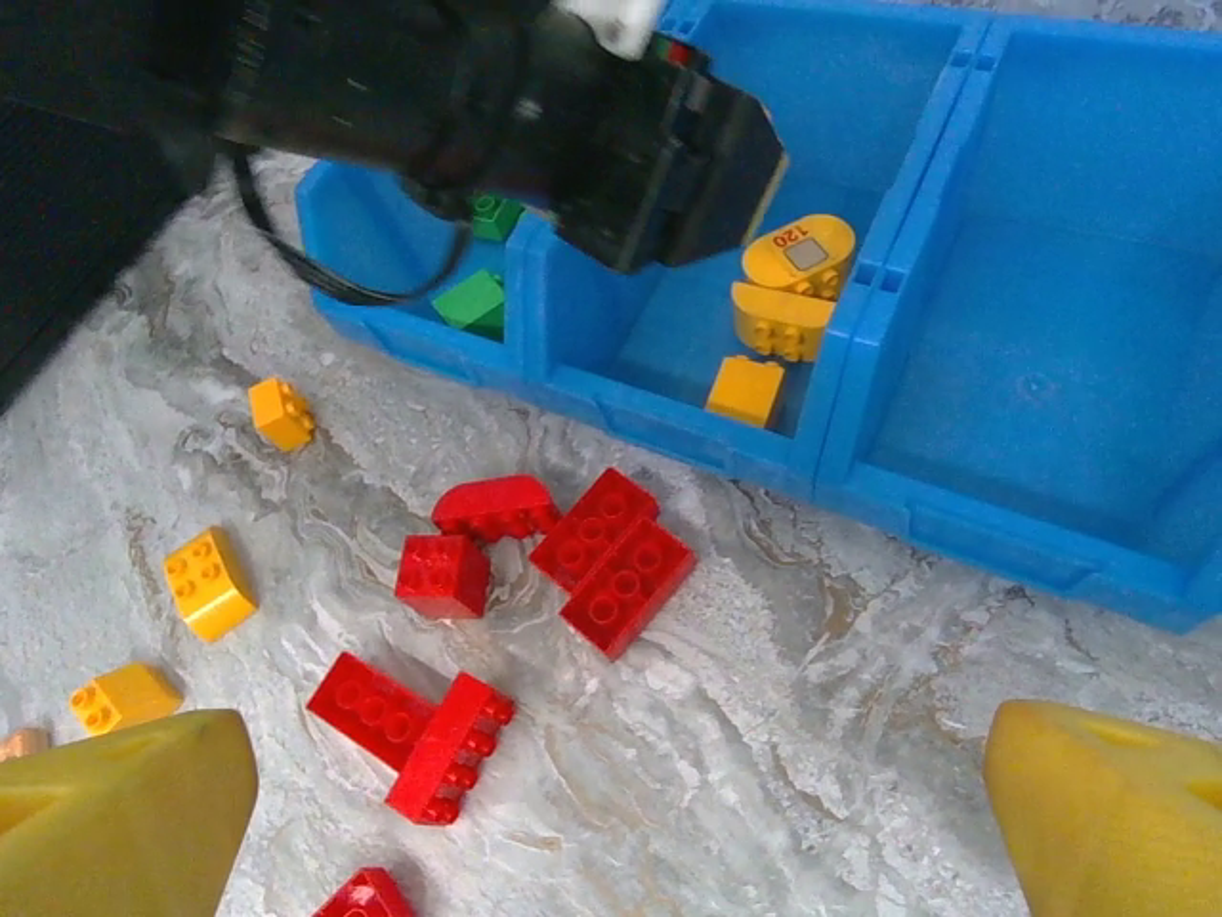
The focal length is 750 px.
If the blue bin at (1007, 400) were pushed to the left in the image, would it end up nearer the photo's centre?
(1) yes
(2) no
1
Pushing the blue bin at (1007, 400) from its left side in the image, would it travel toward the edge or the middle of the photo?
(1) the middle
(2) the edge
2
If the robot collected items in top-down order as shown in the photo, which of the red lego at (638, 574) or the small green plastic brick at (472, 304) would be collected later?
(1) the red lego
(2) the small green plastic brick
1
